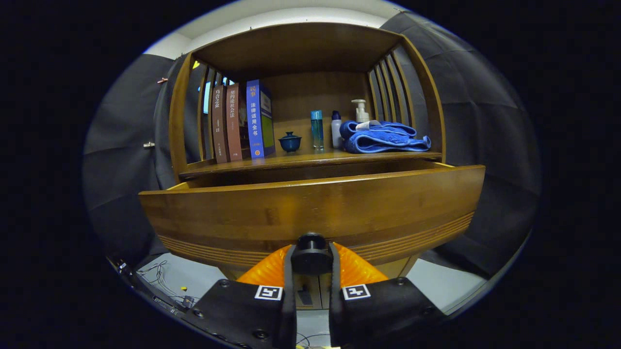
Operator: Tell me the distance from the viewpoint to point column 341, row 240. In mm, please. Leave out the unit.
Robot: 138
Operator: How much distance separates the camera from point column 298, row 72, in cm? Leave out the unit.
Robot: 47.9
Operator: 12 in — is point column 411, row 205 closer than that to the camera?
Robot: Yes
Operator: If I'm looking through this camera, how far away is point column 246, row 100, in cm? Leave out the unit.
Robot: 36.0
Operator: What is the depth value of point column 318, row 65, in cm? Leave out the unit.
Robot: 42.5
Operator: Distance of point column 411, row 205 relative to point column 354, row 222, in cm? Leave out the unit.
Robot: 6.1
